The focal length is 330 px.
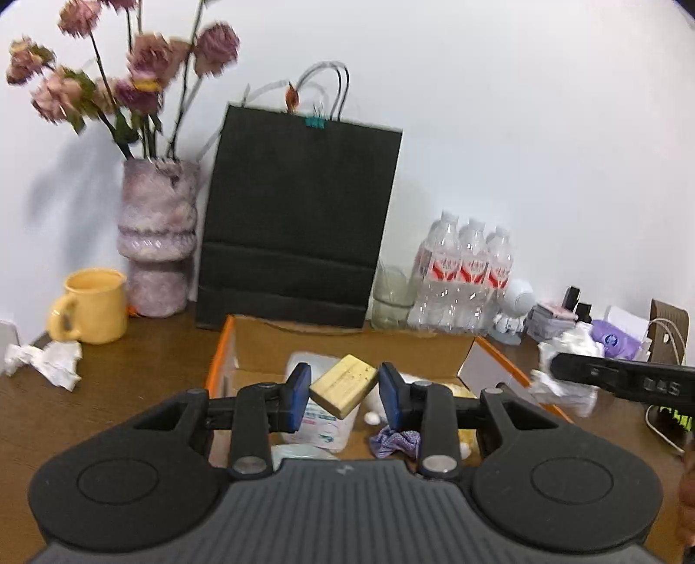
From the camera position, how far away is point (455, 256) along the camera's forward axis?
1.848 feet

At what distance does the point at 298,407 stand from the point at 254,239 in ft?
1.20

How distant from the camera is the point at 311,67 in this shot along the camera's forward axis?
45.5 cm

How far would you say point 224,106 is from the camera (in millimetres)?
455

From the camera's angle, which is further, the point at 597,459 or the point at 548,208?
the point at 548,208

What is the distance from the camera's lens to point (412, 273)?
61.2cm

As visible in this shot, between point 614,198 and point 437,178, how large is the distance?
1.885 ft

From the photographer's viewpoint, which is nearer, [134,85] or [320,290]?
[134,85]

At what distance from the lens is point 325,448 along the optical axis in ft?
0.90

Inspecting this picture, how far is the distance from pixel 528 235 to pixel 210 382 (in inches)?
26.54

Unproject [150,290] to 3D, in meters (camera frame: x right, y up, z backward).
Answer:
(-0.297, 0.001, -0.430)

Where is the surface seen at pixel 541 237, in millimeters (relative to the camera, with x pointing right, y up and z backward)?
(445, 123, -637)

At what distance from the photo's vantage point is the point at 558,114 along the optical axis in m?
0.54

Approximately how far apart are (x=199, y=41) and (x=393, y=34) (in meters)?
0.36

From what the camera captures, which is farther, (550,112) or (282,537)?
(550,112)

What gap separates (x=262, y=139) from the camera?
40.0cm

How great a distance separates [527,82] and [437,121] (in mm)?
260

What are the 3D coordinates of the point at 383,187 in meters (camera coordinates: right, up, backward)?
(0.052, 0.144, -0.432)

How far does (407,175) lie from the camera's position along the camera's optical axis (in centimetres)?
55.0

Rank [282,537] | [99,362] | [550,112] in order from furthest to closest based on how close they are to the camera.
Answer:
[550,112] → [99,362] → [282,537]

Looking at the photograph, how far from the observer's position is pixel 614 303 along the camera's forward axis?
76.1 cm

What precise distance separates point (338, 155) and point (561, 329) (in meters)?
0.62

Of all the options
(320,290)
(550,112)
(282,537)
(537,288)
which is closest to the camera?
(282,537)
